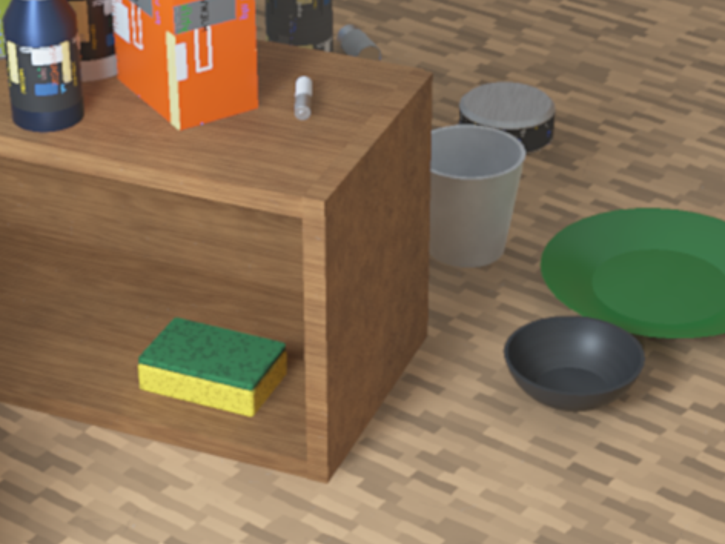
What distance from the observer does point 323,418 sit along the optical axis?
1.34m

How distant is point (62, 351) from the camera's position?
1480mm

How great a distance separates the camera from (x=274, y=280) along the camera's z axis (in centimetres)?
155.3

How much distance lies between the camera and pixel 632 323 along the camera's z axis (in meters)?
1.52

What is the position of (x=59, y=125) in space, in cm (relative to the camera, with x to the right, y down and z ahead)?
(-20.0, -9.7, 133.1)

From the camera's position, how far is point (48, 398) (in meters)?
1.43

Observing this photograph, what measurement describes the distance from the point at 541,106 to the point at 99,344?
492mm

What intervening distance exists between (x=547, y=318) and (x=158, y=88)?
0.34 m

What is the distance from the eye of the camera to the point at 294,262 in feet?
5.04

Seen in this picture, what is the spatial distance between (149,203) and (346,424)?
0.28 m

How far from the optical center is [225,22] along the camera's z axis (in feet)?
4.31

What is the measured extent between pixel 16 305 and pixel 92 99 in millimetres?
229

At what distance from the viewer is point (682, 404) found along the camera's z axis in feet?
4.75

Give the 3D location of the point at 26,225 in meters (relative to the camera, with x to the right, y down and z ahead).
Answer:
(-0.270, -0.038, 1.621)
